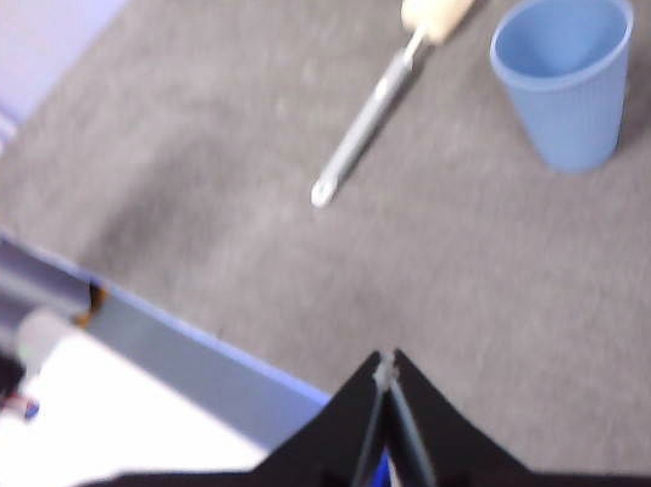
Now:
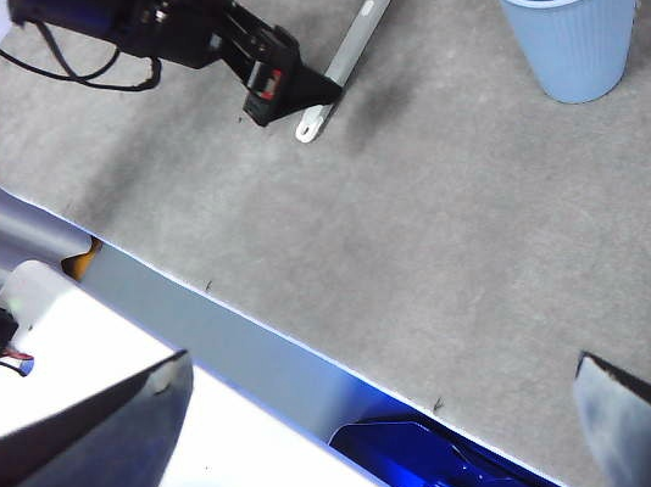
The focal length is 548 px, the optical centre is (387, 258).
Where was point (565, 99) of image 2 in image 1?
[563, 168]
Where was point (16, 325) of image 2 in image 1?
[23, 370]
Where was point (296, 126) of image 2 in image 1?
[312, 188]
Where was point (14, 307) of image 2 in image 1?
[22, 356]
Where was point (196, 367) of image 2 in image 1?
[204, 415]
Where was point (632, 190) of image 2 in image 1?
[628, 249]
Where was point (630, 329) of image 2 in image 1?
[633, 377]
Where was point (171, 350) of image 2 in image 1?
[178, 399]
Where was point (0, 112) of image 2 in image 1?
[25, 174]
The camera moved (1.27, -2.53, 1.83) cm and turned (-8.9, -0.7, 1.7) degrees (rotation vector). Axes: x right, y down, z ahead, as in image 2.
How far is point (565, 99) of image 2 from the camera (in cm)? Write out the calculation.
In image 1: (563, 168)
Lens distortion: small
Corrected for the turn = (563, 168) rotated by (8.9, 0.7, -1.7) degrees = (573, 71)
Disparity in y = 71 - 99 = -28 px
Pixels from centre = 71 - 258 = -187 px
Depth = (focal length × move down - pixels from centre × move ahead) / disparity = (548 × (-2.53) - (-187) × 1.83) / (-28) = (-1386.44 - (-342.21)) / (-28) = -1044.23 / (-28) = 37.3 cm
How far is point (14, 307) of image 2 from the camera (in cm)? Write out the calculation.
In image 1: (22, 356)
Lens distortion: small
Corrected for the turn = (22, 356) rotated by (8.9, 0.7, -1.7) degrees = (39, 280)
Disparity in y = 280 - 307 = -27 px
Pixels from centre = 280 - 258 = 22 px
Depth = (focal length × move down - pixels from centre × move ahead) / disparity = (548 × (-2.53) - 22 × 1.83) / (-27) = (-1386.44 - 40.26) / (-27) = -1426.7 / (-27) = 52.8 cm
